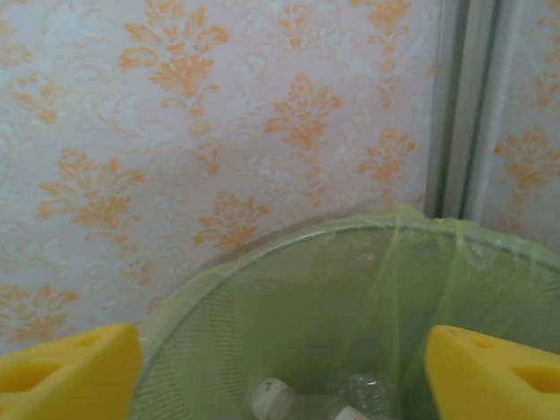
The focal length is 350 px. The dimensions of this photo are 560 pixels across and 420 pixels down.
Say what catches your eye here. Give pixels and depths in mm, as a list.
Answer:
- post (459,104): 266 mm
- green-lined bin (351,294): 266 mm
- white cap (271,397): 277 mm

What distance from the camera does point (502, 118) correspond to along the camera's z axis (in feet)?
0.89

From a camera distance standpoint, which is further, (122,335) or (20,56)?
(20,56)

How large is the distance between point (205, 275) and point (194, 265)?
0.04 metres

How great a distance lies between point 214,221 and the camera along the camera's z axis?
249mm

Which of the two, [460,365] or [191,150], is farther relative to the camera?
[191,150]

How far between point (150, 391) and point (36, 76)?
0.17m

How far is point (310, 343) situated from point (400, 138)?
0.18 metres

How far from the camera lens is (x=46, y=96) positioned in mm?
171

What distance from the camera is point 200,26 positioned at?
0.19 metres

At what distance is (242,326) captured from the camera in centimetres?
23.8

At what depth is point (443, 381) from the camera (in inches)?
3.36

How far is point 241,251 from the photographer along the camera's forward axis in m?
0.27

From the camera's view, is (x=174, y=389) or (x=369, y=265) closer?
(x=174, y=389)

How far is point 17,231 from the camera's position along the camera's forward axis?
0.638ft

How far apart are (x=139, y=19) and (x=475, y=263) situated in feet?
0.77

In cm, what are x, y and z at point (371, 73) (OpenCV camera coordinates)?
(6.5, -9.7, 24.8)

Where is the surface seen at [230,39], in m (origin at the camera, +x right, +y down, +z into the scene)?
(-0.028, -0.096, 0.196)
